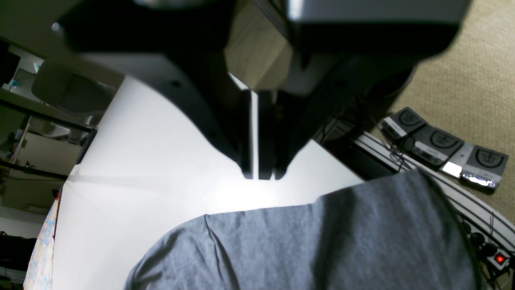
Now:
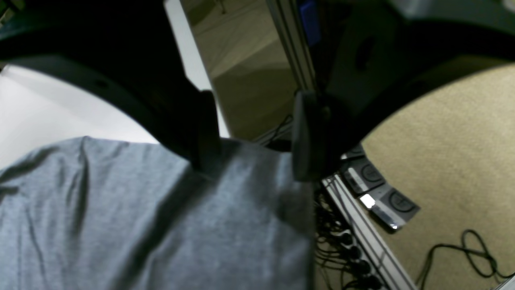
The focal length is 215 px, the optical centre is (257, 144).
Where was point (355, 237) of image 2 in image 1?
[454, 211]
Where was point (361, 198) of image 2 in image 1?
[443, 169]
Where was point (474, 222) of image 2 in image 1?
out of view
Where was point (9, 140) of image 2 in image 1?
[125, 236]
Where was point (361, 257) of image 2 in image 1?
[471, 231]
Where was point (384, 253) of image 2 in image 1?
[492, 218]
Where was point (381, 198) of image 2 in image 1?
[467, 161]
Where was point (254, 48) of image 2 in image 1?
[265, 65]
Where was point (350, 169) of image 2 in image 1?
[417, 143]
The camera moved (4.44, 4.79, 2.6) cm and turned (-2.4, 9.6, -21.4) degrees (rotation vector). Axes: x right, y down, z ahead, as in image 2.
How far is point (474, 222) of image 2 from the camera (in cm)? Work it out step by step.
In image 1: out of view, so can't triangulate
Estimated depth ≈ 63.2 cm
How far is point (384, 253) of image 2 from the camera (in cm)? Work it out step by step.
In image 1: (492, 218)
Lens distortion: small
With the camera's turn undone = (492, 218) rotated by (2.4, -9.6, 21.4) degrees = (389, 261)
Parallax in y = 261 - 253 = 8 px, too small to triangulate
Estimated depth ≈ 65.5 cm
